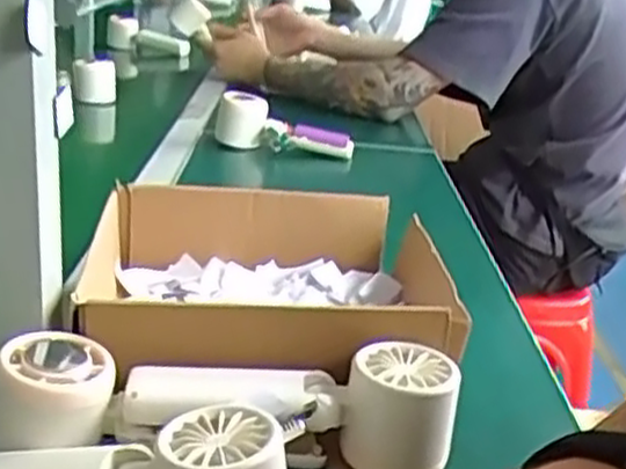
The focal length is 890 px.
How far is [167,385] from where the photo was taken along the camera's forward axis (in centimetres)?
43.9

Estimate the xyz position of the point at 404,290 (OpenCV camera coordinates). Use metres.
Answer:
(0.064, 0.039, 0.627)

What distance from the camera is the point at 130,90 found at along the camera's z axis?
70.23 inches

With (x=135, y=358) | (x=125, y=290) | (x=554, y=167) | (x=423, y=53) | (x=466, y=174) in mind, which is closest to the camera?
(x=135, y=358)

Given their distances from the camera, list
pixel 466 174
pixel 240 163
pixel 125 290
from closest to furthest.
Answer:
pixel 125 290 → pixel 240 163 → pixel 466 174

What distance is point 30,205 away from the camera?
604 millimetres

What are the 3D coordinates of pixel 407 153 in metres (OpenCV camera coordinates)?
(0.124, -0.106, 1.172)

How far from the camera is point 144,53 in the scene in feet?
6.082

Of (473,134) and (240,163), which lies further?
(473,134)

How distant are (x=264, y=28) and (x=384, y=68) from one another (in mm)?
412

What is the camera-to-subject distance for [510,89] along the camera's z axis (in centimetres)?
129.8

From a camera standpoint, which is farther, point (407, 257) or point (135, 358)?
point (407, 257)

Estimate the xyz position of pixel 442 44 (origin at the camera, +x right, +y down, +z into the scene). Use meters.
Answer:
(0.175, -0.258, 1.220)

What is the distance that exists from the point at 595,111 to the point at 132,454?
110.6 cm

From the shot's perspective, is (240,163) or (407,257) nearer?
(407,257)

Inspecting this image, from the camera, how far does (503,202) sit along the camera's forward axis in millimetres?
1414

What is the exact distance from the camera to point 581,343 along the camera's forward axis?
1494mm

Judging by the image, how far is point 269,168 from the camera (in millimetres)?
1023

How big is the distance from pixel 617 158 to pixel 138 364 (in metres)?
1.093

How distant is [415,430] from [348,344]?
0.058 metres

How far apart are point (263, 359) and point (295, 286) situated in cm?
16.3

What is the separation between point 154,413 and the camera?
16.58 inches

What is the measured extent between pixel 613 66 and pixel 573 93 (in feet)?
0.225
